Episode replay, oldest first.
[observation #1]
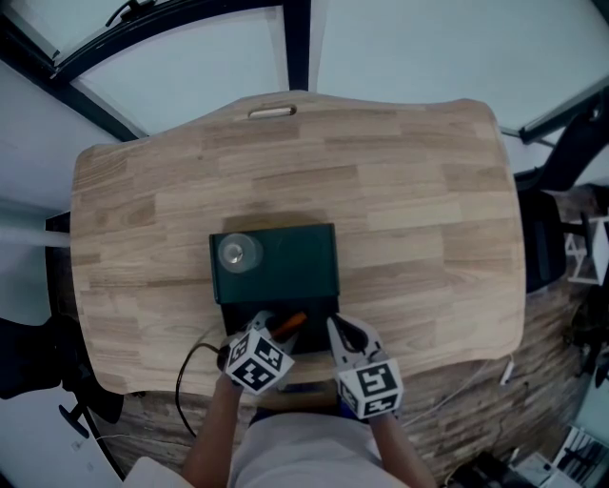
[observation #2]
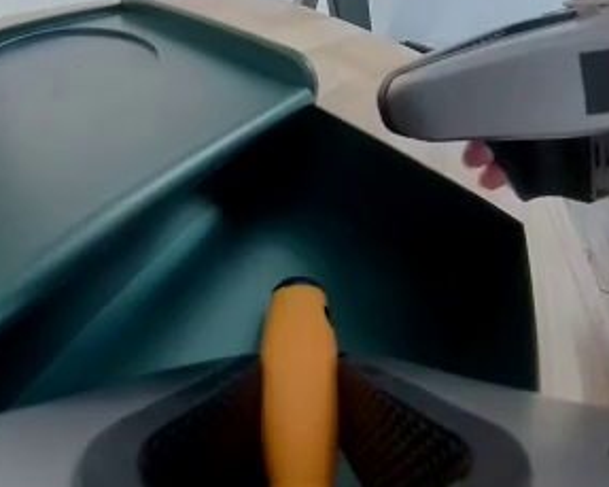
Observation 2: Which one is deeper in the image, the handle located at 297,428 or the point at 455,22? the point at 455,22
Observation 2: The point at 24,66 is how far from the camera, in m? 0.090 meters
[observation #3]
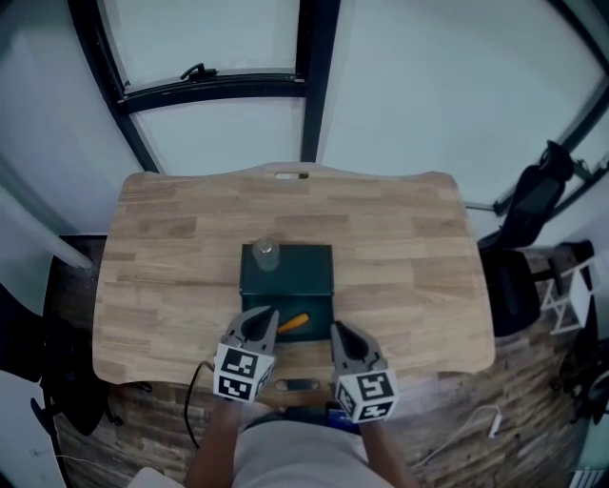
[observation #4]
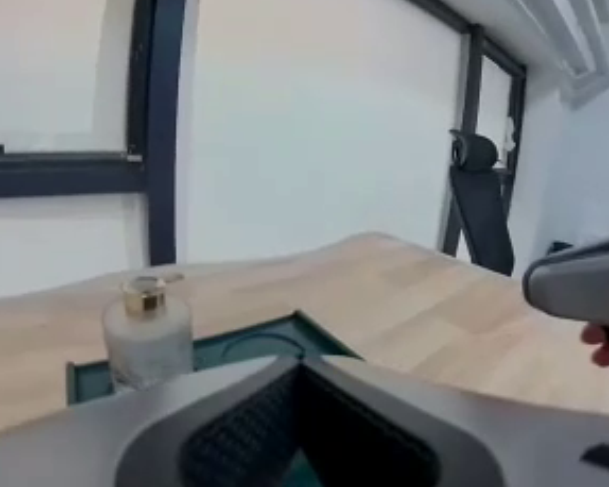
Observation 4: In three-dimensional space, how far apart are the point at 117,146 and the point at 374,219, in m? 1.067 meters
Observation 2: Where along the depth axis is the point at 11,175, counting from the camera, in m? 0.063 meters
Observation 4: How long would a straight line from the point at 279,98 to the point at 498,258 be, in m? 0.965 meters
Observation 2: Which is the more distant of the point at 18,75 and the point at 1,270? the point at 18,75
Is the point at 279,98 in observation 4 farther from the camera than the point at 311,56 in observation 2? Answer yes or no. yes
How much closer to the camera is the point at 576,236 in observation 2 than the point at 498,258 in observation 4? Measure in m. 0.861 meters
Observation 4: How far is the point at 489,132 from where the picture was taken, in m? 1.896 meters
